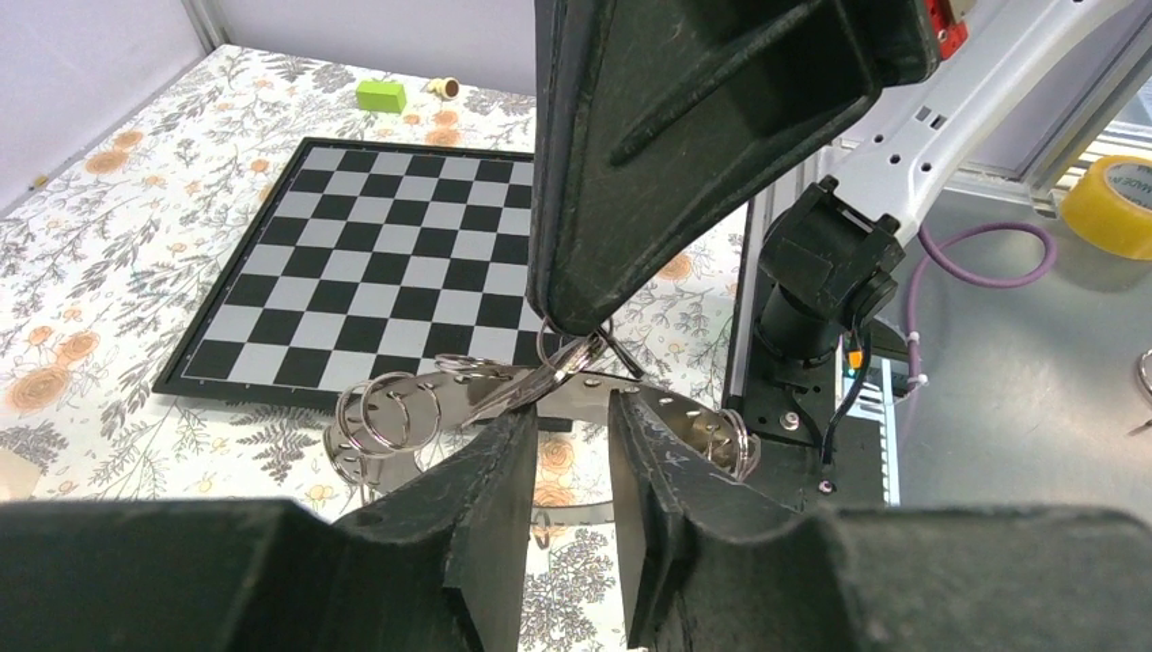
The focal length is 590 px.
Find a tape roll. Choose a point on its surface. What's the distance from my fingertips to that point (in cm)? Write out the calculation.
Where the fingertips would meet: at (570, 406), depth ~ 14.9 cm
Tape roll: at (1106, 209), depth ~ 56.9 cm
Forward = object depth - fingertip depth = 56.9 - 14.9 = 42.0 cm
Right of the fingertips ~ 52.2 cm
Down from the fingertips ~ -13.9 cm
Total distance = sqrt(forward**2 + right**2 + down**2) = sqrt(42.0**2 + 52.2**2 + (-13.9)**2) = 68.4 cm
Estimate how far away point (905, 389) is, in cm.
47.6
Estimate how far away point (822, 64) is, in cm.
11.6
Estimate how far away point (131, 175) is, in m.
0.609
